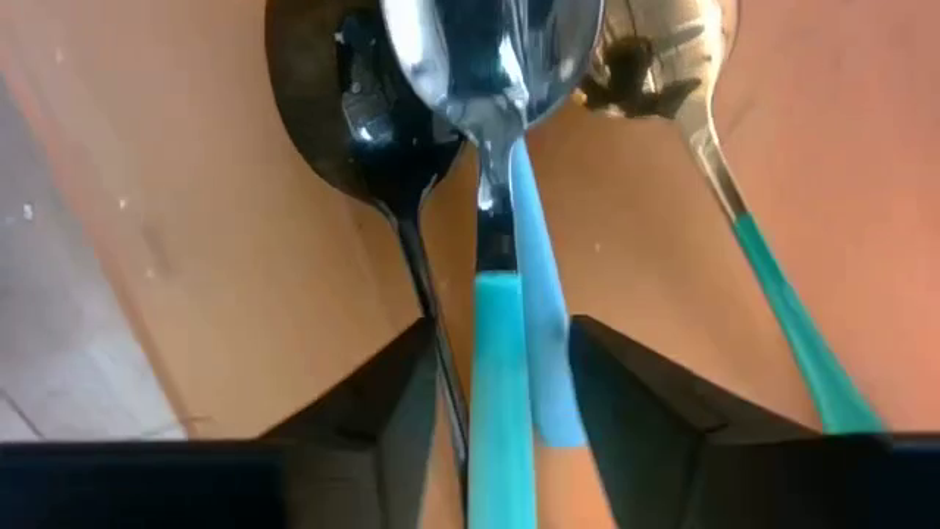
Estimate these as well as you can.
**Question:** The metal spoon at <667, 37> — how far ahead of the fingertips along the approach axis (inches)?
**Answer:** 0.6 inches

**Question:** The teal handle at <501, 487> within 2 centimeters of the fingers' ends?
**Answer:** no

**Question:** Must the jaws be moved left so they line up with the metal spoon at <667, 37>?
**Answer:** no

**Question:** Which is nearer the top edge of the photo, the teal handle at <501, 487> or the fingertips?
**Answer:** the fingertips

